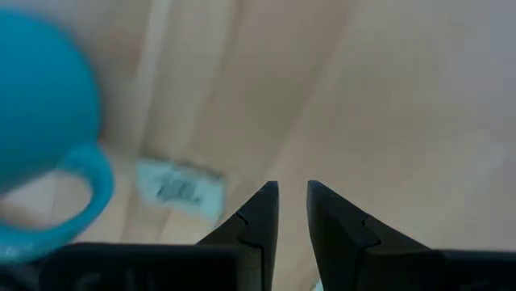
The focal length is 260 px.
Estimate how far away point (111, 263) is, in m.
0.036
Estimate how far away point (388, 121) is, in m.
0.125
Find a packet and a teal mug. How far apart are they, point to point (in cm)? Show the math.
Packet: pixel (179, 187), depth ≈ 16.4 cm
Teal mug: pixel (40, 121), depth ≈ 12.4 cm
Offset in the image plane ≈ 6.6 cm
Depth offset = 16.4 - 12.4 = 4.0 cm
Straight-line distance = sqrt(offset in the image plane^2 + depth offset^2) = sqrt(6.6^2 + 4.0^2) = 7.7 cm
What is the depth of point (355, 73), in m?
0.122
